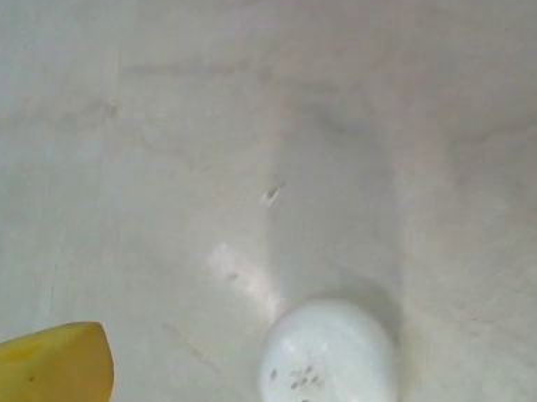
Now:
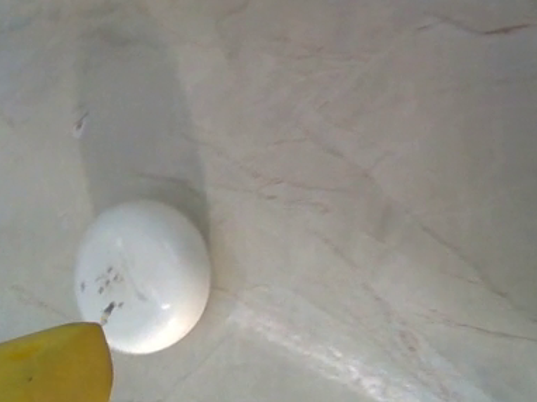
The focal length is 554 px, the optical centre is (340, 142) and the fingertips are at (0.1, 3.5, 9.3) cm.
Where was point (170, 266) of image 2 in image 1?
[371, 383]
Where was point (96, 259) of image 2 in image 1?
[294, 353]
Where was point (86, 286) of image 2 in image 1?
[277, 375]
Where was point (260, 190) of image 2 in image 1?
[463, 323]
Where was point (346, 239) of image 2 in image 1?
out of view
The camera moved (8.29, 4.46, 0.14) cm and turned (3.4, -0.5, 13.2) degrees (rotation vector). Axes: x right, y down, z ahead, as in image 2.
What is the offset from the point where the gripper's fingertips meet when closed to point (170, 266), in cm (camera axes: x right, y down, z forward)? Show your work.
Match in image 1: (371, 383)
Lens distortion: small
With the camera's turn undone = (371, 383) rotated by (-3.4, 0.5, -13.2) degrees = (436, 409)
Shift in x = 436 − 170 = 266 px
Pixels from centre = 436 − 340 = 96 px
Depth = (focal length × move right − pixels from centre × move ahead) ÷ shift = (554 × 8.29 − 96 × 0.14) ÷ 266 = (4592.66 − 13.44) ÷ 266 = 4579.22 ÷ 266 = 17.2 cm
Right of the camera = (x − centre x) × depth ÷ focal length = (170 − 340) × 17.2 ÷ 554 = -5.3 cm
Down from the camera = (y − centre y) × depth ÷ focal length = (266 − 142) × 17.2 ÷ 554 = 3.8 cm
Offset = (right, down, depth) − fingertips = (-5.3, 3.8, 17.2) − (0.1, 3.5, 9.3) = (-5.4, 0.3, 7.9) cm
Between the fingers? no
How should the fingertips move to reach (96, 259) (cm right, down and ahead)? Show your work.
Match in image 1: (294, 353)
Lens distortion: small
With the camera's turn undone = (294, 353) rotated by (-3.4, 0.5, -13.2) degrees = (352, 396)
Shift in x = 352 − 96 = 256 px
Pixels from centre = 352 − 340 = 12 px
Depth = (focal length × move right − pixels from centre × move ahead) ÷ shift = (554 × 8.29 − 12 × 0.14) ÷ 256 = (4592.66 − 1.68) ÷ 256 = 4590.98 ÷ 256 = 17.9 cm
Right of the camera = (x − centre x) × depth ÷ focal length = (96 − 340) × 17.9 ÷ 554 = -7.9 cm
Down from the camera = (y − centre y) × depth ÷ focal length = (259 − 142) × 17.9 ÷ 554 = 3.8 cm
Offset = (right, down, depth) − fingertips = (-7.9, 3.8, 17.9) − (0.1, 3.5, 9.3) = (-8.0, 0.3, 8.6) cm
Between the fingers? no
